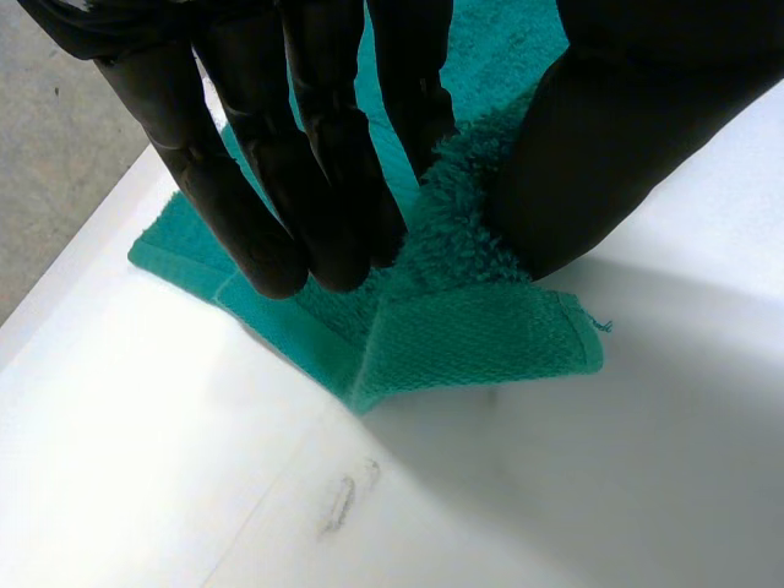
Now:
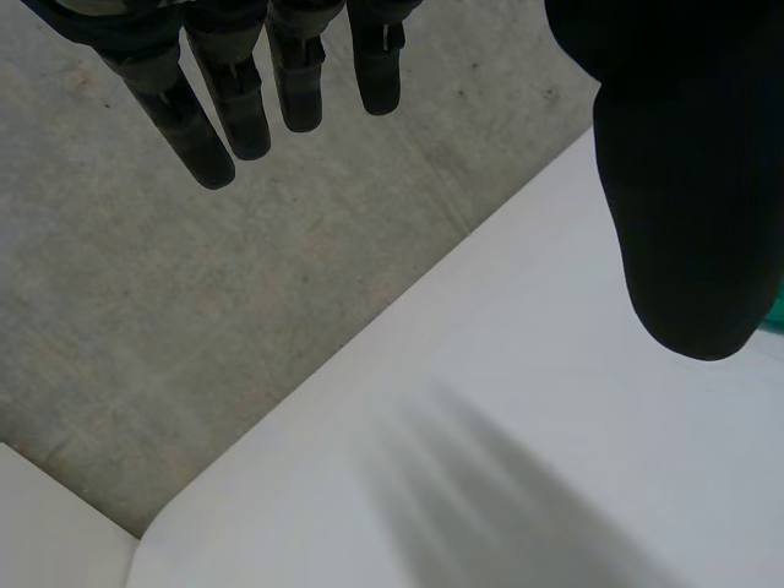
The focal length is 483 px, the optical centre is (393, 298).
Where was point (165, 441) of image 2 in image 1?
out of view
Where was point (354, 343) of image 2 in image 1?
[140, 159]
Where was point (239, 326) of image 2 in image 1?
out of view
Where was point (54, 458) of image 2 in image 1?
out of view
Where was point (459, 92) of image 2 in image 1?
out of view
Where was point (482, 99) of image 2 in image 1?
out of view
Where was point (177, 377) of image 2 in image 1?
out of view
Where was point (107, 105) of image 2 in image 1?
out of view
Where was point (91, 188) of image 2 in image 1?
out of view
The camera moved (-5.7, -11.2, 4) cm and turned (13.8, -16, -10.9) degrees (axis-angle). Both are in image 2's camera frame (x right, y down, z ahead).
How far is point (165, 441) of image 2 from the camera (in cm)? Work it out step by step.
Same point in image 1: out of view, so can't triangulate
Depth ≈ 58.0 cm
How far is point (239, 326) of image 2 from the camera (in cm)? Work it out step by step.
Same point in image 1: out of view, so can't triangulate
Depth ≈ 58.4 cm
